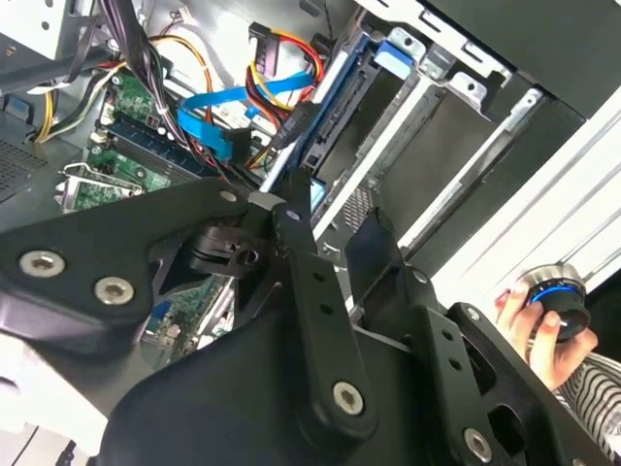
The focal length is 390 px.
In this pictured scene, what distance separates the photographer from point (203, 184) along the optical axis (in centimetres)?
10.7

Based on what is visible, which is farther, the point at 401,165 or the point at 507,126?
the point at 401,165

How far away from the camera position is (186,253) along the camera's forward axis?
0.324 feet

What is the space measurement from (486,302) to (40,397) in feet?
1.508

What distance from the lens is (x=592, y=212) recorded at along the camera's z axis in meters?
0.379

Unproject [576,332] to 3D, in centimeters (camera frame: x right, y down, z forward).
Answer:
(27.7, 10.5, 39.4)

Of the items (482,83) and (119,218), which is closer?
(119,218)

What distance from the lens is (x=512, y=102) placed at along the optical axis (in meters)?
0.167

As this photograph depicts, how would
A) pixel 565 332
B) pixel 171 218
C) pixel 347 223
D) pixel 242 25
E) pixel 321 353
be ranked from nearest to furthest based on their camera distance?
pixel 321 353 → pixel 171 218 → pixel 347 223 → pixel 242 25 → pixel 565 332

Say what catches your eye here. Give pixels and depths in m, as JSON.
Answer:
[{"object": "disk", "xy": [339, 113], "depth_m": 0.192}]

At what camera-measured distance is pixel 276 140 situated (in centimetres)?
16.6

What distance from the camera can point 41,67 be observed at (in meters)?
0.225

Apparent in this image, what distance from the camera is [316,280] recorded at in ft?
0.286

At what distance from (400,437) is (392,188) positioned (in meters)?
0.271

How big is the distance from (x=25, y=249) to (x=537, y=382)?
0.114 meters

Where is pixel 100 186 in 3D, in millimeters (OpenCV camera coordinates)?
(-205, -44, 377)

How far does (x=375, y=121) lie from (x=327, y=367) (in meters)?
0.152

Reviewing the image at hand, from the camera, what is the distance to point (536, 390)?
9.1 cm
